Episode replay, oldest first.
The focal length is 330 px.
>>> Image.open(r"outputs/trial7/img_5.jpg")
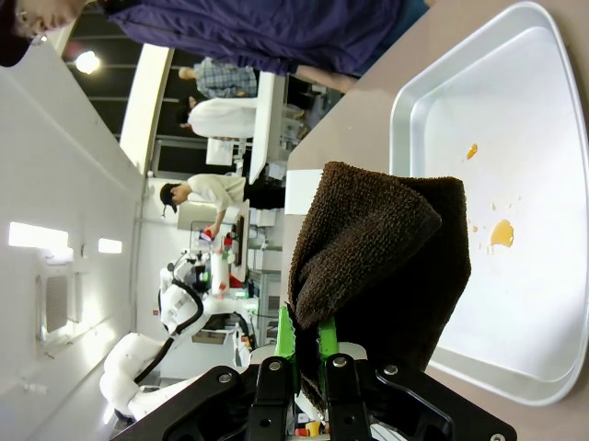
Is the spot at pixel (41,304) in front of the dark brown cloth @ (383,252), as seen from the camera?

no

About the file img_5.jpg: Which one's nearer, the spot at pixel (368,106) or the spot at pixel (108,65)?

spot at pixel (368,106)

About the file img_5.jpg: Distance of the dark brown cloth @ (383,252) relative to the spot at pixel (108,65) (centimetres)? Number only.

721.2

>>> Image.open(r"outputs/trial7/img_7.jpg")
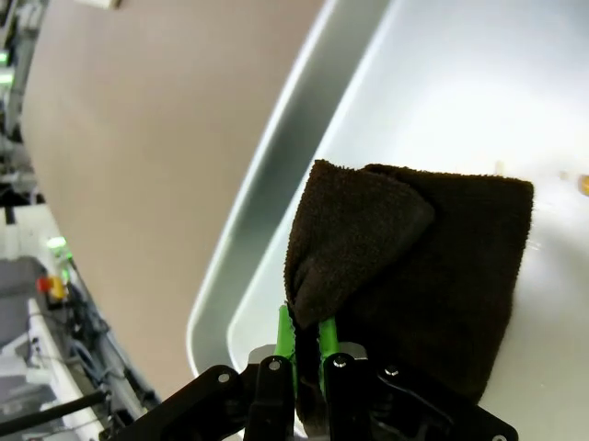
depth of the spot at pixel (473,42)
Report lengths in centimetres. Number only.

12.0

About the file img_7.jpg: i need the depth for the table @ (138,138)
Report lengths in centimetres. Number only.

26.5

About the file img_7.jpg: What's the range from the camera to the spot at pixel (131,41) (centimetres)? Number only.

26.9

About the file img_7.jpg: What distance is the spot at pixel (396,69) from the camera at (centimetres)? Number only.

14.1

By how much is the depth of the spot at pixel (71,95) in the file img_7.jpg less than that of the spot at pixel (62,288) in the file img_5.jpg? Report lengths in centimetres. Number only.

227.0

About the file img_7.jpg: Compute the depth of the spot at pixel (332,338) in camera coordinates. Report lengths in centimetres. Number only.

11.1

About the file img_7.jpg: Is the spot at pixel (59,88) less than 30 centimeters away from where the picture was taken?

no

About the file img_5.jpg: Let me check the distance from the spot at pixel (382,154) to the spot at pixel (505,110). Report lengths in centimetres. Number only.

27.4

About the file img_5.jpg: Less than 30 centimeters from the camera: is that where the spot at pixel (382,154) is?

no

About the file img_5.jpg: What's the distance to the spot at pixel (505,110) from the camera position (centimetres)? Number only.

28.0

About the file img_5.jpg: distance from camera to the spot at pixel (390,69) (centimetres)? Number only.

52.6

